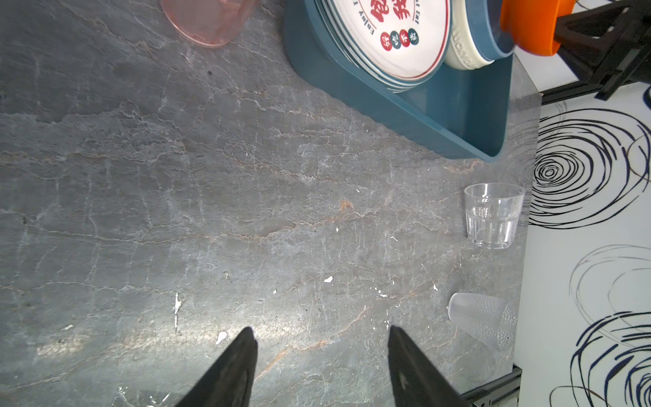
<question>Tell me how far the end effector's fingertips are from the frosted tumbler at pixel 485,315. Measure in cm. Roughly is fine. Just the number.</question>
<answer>37</answer>
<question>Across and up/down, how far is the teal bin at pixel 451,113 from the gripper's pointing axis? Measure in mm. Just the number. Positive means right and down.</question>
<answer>(221, -48)</answer>
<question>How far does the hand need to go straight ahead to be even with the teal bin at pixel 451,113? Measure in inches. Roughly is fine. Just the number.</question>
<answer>14</answer>
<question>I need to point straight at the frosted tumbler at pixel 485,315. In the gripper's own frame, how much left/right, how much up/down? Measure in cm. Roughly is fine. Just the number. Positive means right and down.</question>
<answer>(25, 21)</answer>
